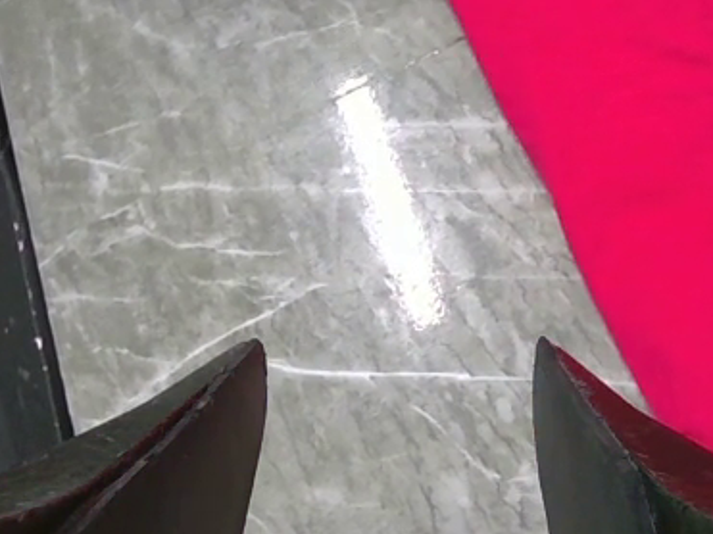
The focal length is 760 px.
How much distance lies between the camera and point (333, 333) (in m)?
0.327

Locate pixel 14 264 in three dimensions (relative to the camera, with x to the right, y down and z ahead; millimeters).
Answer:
(-175, -1, 402)

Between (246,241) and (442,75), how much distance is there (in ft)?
0.376

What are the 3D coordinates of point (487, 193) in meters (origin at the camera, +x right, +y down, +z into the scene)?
(0.054, -0.030, 0.306)

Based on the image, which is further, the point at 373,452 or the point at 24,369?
the point at 24,369

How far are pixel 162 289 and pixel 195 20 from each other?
132 millimetres

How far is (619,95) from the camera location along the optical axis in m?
0.281

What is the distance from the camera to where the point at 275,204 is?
0.346 m

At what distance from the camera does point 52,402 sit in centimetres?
38.3

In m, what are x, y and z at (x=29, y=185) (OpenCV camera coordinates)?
(-0.169, -0.042, 0.407)

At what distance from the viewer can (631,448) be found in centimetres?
8.9

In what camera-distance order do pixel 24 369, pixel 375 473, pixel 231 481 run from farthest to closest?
pixel 24 369 > pixel 375 473 > pixel 231 481

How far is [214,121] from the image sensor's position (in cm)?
36.5

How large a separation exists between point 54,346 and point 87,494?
1.089 ft

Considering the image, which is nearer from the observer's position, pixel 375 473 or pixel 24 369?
pixel 375 473

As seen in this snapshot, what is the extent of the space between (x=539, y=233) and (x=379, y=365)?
8.6cm

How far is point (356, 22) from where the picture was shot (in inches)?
13.39

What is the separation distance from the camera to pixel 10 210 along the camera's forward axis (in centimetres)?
40.8

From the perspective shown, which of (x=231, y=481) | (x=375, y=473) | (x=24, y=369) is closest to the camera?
(x=231, y=481)

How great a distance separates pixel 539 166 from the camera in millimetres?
294

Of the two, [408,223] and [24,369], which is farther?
[24,369]

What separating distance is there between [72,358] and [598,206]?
261mm

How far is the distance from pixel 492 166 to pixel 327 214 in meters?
0.076
